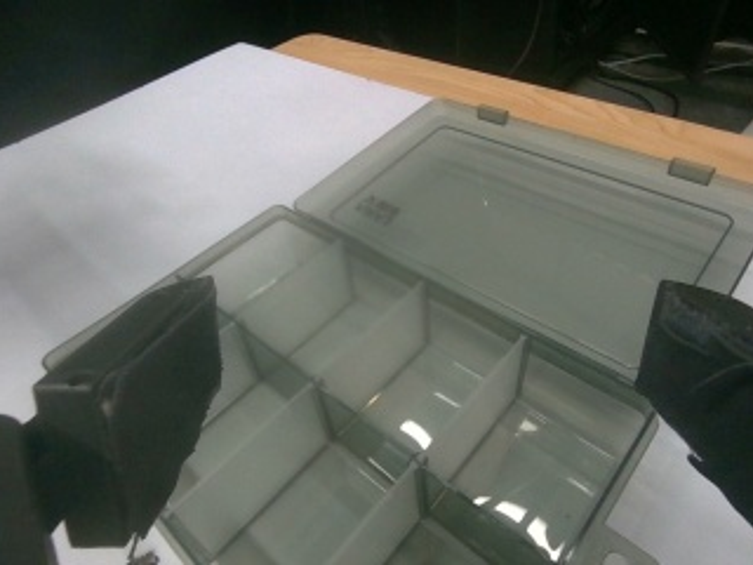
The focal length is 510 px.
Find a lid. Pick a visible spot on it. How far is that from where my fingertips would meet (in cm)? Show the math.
Where the fingertips would meet: pixel (418, 311), depth ≈ 11.2 cm
Lid: pixel (540, 217), depth ≈ 28.3 cm
Forward = object depth − fingertip depth = 28.3 − 11.2 = 17.1 cm
Right of the fingertips ≈ 8.1 cm
Down from the fingertips ≈ -4.2 cm
Distance = √(forward² + right² + down²) = √(17.1² + 8.1² + (-4.2)²) = 19.4 cm
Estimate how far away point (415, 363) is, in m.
0.23
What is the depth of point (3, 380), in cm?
25.8
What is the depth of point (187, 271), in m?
0.24
